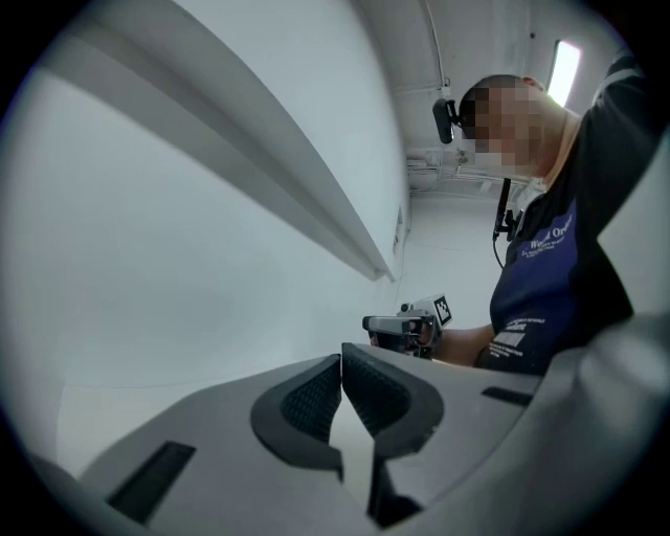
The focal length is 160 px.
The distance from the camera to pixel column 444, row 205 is 221 cm.
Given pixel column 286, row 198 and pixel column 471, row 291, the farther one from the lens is pixel column 471, row 291.
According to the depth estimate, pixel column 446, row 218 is 215 cm from the camera.
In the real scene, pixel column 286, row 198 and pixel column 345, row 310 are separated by 86 cm, point to point.
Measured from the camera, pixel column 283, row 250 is 51 cm away.
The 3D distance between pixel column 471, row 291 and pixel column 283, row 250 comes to 238 cm.
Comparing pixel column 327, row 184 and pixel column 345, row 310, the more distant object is pixel column 345, row 310.
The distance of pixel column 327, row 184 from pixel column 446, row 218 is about 246 cm.
